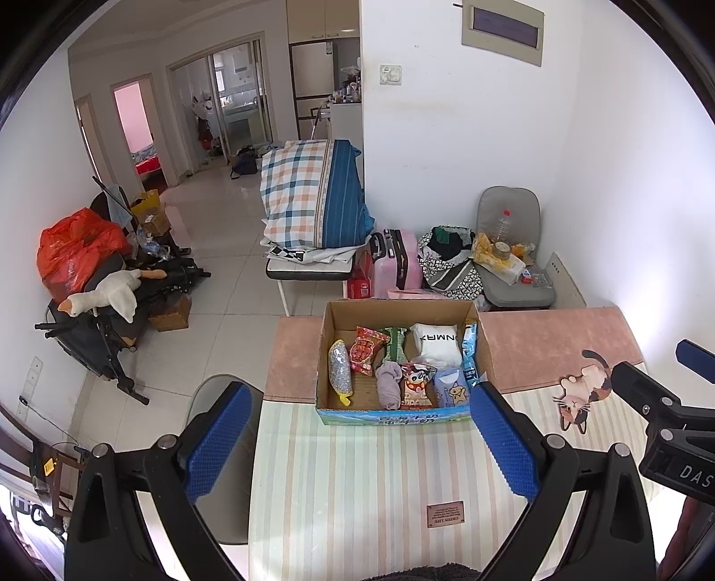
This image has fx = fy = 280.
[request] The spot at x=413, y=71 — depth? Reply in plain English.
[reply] Its depth is about 0.81 m.
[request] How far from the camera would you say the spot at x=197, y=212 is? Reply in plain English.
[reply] Around 2.71 m.
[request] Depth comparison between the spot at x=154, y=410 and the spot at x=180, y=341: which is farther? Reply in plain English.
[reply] I'd go with the spot at x=180, y=341.
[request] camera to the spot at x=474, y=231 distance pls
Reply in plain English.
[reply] Around 1.40 m.
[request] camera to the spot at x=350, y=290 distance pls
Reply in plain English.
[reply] I'd say 1.57 m.
